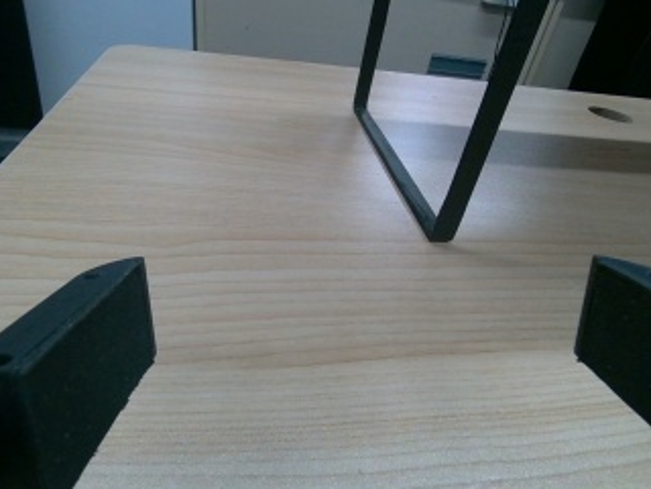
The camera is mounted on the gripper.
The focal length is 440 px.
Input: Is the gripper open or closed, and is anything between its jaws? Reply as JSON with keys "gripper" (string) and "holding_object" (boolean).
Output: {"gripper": "open", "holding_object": false}
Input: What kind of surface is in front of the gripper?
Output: It's a light wood-grain tabletop.
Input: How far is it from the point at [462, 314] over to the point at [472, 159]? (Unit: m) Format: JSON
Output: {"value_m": 0.06}
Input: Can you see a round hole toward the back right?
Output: Yes, there's a round hole near the far edge on the right.
